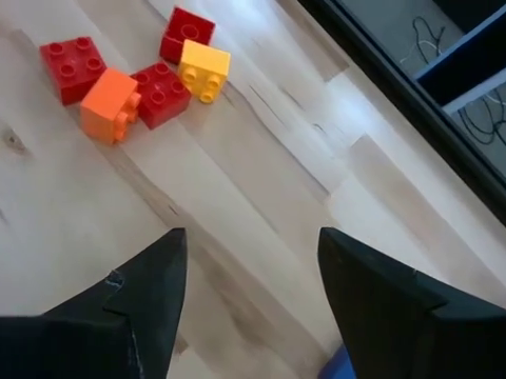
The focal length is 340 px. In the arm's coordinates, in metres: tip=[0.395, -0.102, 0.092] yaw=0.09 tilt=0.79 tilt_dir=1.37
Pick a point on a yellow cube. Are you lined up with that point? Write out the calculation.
Yellow cube: pixel (205, 61)
Where the gripper would land, going straight down: (196, 283)
Gap right in the picture ≈ -0.007 m, after correcting for the viewing angle (in raw pixels, the point is right of the landing spot)
Gap up in the picture ≈ 0.136 m
Picture right, in the arm's axes = (cos(yaw), sin(yaw)) = (cos(0.09), sin(0.09)) = (0.996, 0.090)
Picture up, in the arm's axes = (-sin(yaw), cos(yaw)) = (-0.090, 0.996)
Move = gap right × picture right + gap up × picture up = -0.007 × (0.996, 0.090) + 0.136 × (-0.090, 0.996) = (-0.019, 0.135) m
New position = tip + move = (0.395, -0.102) + (-0.019, 0.135) = (0.376, 0.033) m
Distance to move = √((-0.019)² + 0.135²) = 0.136 m
Lined up (within 0.02 m)? 0.136 ≥ 0.02, so no
